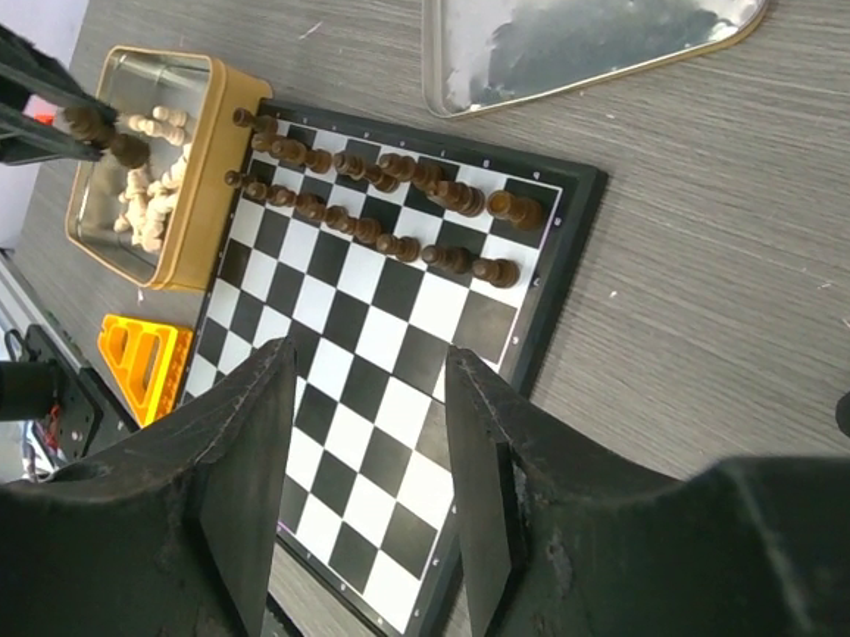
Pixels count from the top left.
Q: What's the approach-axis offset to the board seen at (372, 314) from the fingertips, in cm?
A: Approximately 15.2 cm
